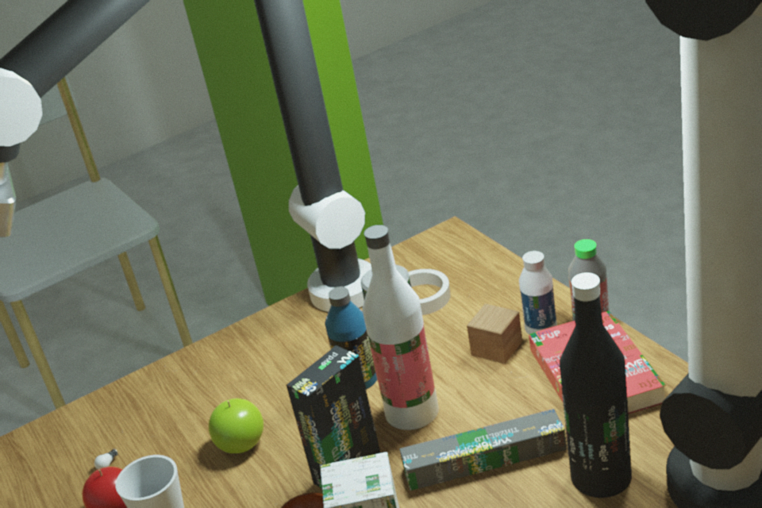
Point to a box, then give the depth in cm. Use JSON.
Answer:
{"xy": [482, 449], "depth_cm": 139.7}

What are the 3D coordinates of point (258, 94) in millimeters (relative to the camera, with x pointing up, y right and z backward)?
(377, -289, -2578)

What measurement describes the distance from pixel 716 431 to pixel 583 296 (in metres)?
0.209

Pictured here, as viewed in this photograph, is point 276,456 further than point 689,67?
Yes

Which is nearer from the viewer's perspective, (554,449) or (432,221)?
(554,449)

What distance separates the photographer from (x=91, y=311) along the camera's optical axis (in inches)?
134.39

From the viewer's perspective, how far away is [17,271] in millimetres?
2769

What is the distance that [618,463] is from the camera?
1320mm

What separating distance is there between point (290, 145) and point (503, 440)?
0.552 m

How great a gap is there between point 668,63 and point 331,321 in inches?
119.27

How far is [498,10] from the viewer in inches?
194.75

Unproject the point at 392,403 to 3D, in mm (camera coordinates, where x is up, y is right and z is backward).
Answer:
(-204, 16, -1488)

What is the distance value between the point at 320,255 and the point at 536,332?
1.224 feet

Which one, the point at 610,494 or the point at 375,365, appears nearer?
the point at 610,494

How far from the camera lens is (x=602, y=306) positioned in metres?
1.603

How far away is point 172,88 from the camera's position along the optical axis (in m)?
4.317

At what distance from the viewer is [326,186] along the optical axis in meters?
1.664

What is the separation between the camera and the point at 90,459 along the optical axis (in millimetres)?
1566
